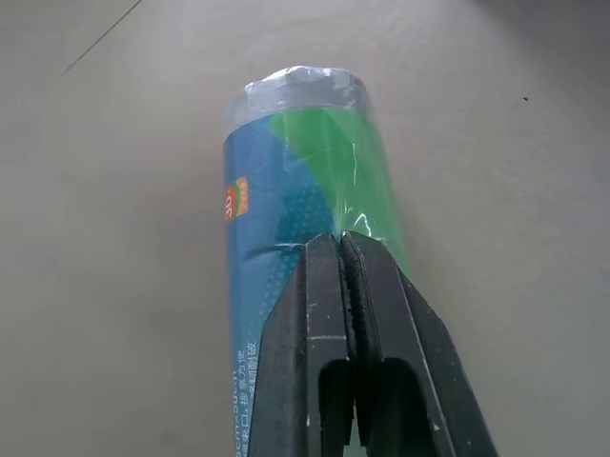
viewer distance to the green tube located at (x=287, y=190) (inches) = 4.4
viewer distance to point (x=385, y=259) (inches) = 3.0
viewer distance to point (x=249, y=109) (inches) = 5.0
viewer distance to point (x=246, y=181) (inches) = 4.6
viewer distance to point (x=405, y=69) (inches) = 5.9
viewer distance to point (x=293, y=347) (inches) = 2.4
